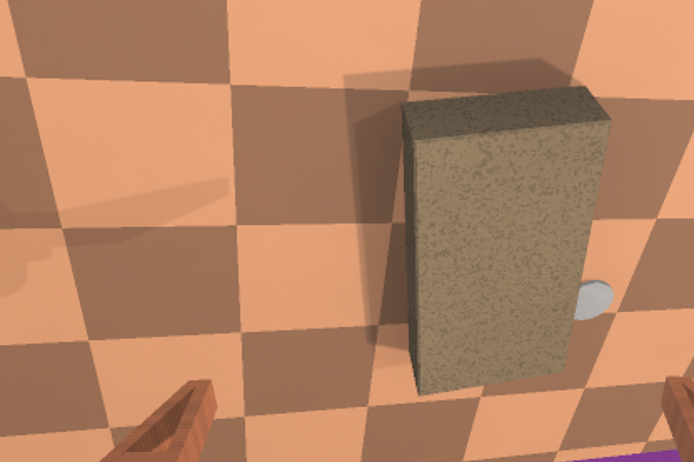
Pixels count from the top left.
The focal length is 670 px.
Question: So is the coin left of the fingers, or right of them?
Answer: right

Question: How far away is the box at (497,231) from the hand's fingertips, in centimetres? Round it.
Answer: 11

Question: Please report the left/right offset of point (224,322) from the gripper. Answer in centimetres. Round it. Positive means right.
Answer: -8

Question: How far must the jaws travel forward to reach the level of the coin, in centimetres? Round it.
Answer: 14

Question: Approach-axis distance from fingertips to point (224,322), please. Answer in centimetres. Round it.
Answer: 11

